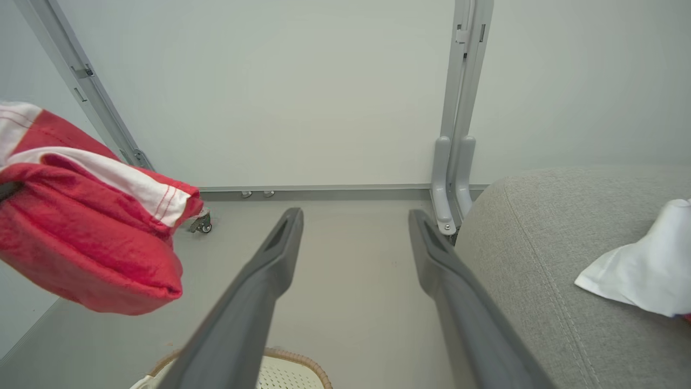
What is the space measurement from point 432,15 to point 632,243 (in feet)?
1.80

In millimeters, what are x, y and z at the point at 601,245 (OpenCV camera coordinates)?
(261, 52, 259)

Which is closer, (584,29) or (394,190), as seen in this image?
(584,29)

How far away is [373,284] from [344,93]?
48.9cm

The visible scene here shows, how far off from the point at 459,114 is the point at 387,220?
360 millimetres

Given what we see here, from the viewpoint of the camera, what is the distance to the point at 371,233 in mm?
779

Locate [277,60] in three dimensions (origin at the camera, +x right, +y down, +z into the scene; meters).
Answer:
(-0.166, -0.331, 0.649)

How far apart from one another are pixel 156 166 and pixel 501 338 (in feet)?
3.54

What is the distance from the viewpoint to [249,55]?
2.132ft

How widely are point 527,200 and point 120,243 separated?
1.413 ft

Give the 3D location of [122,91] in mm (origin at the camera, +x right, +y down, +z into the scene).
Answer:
(-639, -296, 735)

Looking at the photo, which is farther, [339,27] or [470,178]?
[470,178]

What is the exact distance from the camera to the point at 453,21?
1.856 feet

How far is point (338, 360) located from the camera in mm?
521

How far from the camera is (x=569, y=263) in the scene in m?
0.26

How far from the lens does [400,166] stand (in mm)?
795

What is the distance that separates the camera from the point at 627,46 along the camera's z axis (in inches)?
21.21

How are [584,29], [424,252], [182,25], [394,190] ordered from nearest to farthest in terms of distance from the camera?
[424,252] → [584,29] → [182,25] → [394,190]

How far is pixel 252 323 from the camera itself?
6.6cm

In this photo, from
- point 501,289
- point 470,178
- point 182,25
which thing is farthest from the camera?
point 470,178

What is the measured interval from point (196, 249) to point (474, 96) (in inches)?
35.04

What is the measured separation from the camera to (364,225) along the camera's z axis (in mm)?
812

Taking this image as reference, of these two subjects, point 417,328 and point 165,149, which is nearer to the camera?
point 417,328
